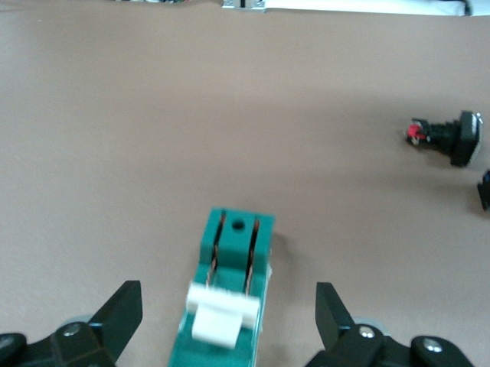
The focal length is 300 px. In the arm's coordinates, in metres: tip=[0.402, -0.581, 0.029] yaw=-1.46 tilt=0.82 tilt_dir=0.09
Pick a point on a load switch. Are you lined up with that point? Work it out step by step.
Load switch: pixel (230, 299)
Spot straight below the gripper: (228, 298)
Error right in the image ≈ 0.002 m
Error up in the image ≈ -0.003 m
Image right, in the arm's axes = (cos(yaw), sin(yaw)) = (cos(-1.46), sin(-1.46)) = (0.111, -0.994)
Image up, in the arm's axes = (-sin(yaw), cos(yaw)) = (0.994, 0.111)
Move = error right * image right + error up * image up = 0.002 * (0.111, -0.994) + (-0.003) * (0.994, 0.111) = (-0.003, -0.002) m
New position = tip + move = (0.402, -0.581) + (-0.003, -0.002) = (0.399, -0.583) m
Distance to move = sqrt((-0.003)^2 + (-0.002)^2) = 0.004 m
Lined up (within 0.02 m)? 0.004 < 0.02, so yes
